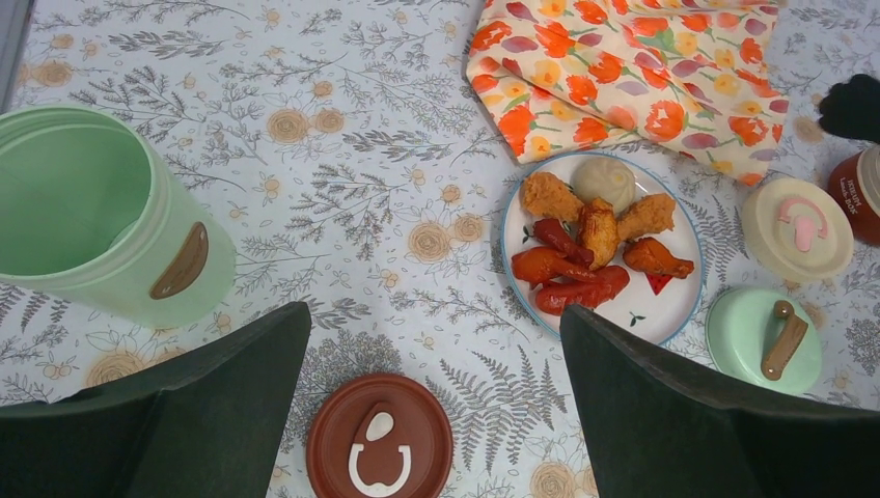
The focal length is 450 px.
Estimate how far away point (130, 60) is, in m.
0.436
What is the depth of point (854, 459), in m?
0.048
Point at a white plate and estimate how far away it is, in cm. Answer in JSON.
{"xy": [645, 307], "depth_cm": 42.7}
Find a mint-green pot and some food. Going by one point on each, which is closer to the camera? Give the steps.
Mint-green pot: pixel (92, 223), depth ≈ 34.4 cm
Food: pixel (597, 239), depth ≈ 41.4 cm
Compare the depths: 34.4 < 41.4
Closer: mint-green pot
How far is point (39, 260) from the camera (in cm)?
29.4
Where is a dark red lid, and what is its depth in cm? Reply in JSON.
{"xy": [379, 440], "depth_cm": 34.6}
